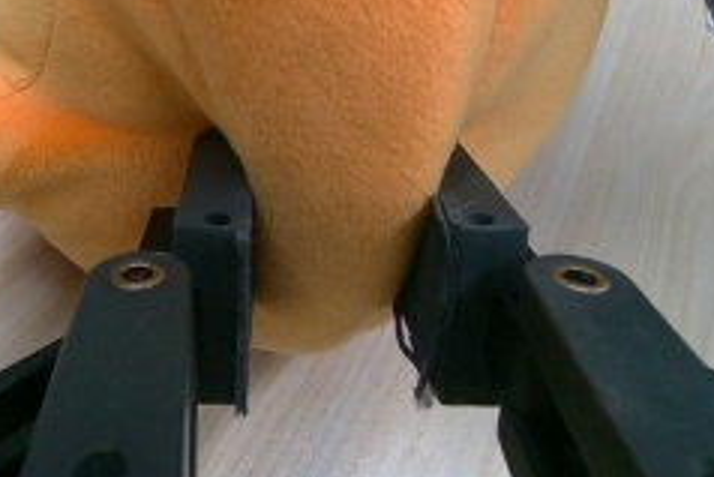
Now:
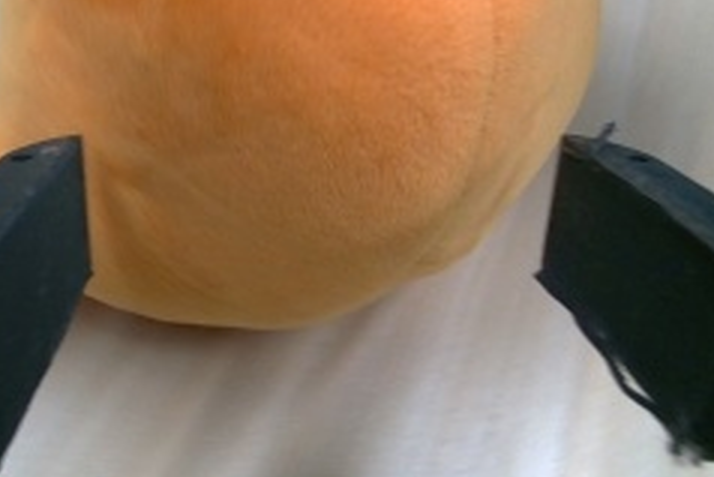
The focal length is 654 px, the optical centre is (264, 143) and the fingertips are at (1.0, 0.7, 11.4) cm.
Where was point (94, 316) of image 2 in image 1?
[43, 261]
